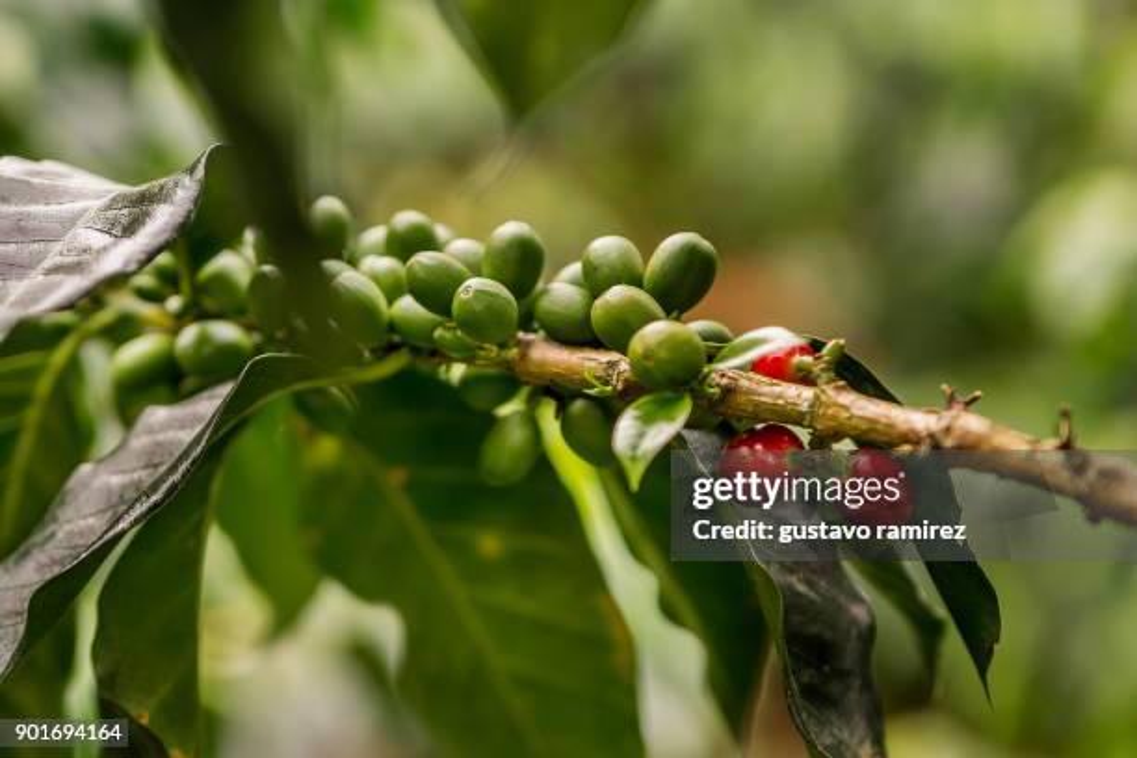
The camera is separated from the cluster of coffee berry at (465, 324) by 0.349 metres.
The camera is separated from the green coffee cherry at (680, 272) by 0.349 metres.
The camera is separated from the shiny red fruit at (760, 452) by 0.341 metres.
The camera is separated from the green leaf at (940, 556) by 0.340 metres.
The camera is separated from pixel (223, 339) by 0.384 metres.
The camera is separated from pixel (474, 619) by 0.437 metres.
